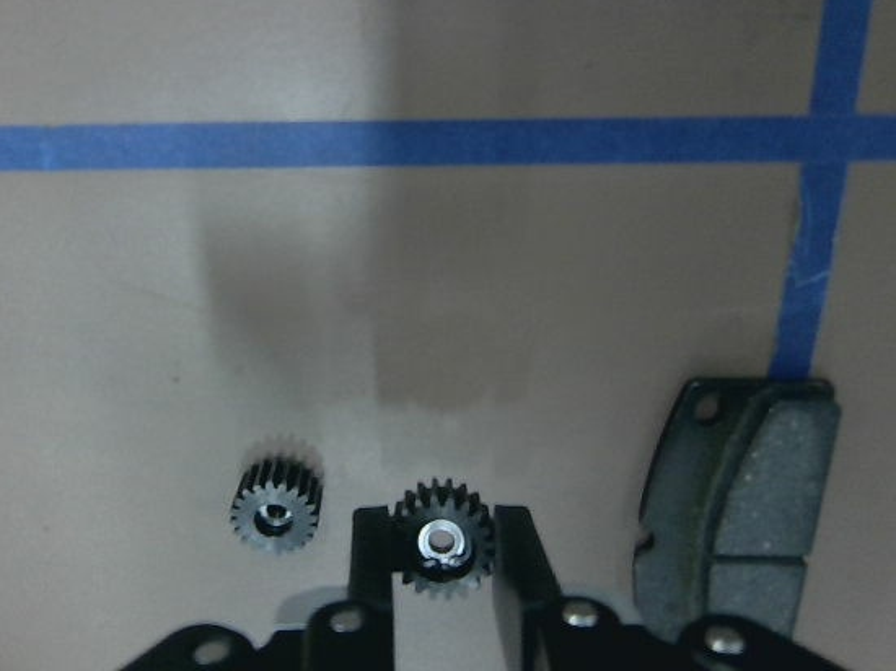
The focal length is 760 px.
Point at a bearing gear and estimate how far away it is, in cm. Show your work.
Location: (274, 512)
Opposite edges: (266, 549), (289, 457)
Size in the image = √((289 - 266)² + (549 - 457)²) = 95 px
True size ≈ 2.3 cm
Depth = focal length · true size / size in the image = 760 · 2.3 / 95 = 18.4 cm
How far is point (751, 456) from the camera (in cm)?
17.7
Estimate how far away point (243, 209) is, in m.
0.170
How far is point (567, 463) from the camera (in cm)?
18.9
